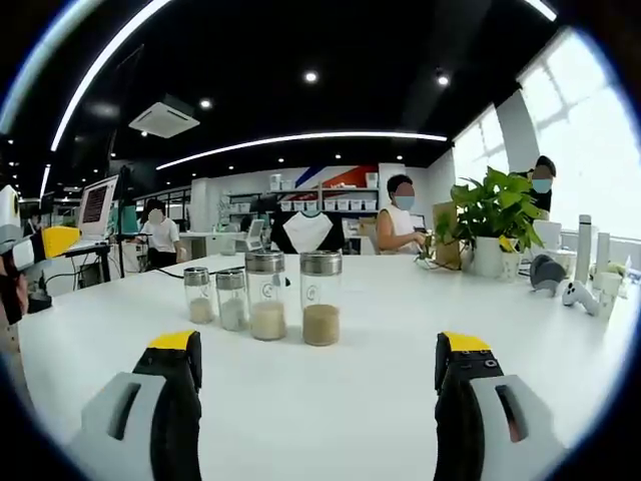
point (486, 312) depth - 11.3 inches
point (162, 110) depth - 70.9 inches
point (325, 340) depth - 10.0 inches
point (272, 278) depth - 10.1 inches
point (373, 344) depth - 9.9 inches
point (197, 152) depth - 160.9 inches
distance between point (162, 110) and point (468, 359) - 127.7 inches
